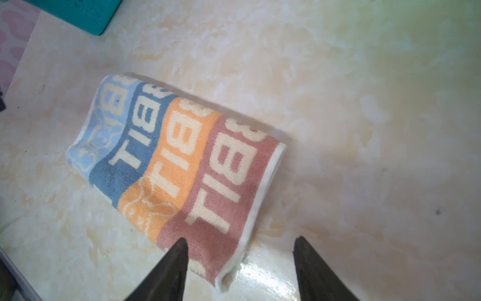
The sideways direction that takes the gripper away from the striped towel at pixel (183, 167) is right.
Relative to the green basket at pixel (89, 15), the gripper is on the right.
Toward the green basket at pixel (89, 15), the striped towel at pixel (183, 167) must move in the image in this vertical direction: up.
